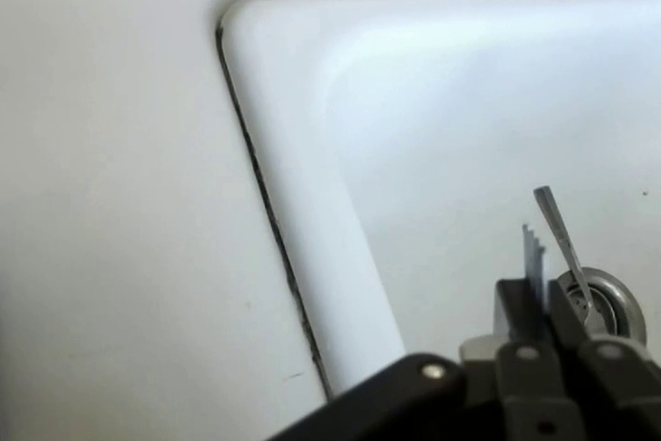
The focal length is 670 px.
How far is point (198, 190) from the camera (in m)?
0.347
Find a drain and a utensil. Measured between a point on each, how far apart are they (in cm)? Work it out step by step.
Drain: pixel (617, 320), depth ≈ 64.3 cm
Utensil: pixel (544, 197), depth ≈ 65.2 cm
Offset in the image plane ≈ 13.7 cm
Depth offset = 65.2 − 64.3 = 0.9 cm
Total distance = √(offset in the image plane² + depth offset²) = √(13.7² + 0.9²) = 13.7 cm
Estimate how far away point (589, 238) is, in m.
0.659
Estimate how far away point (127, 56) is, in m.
0.360
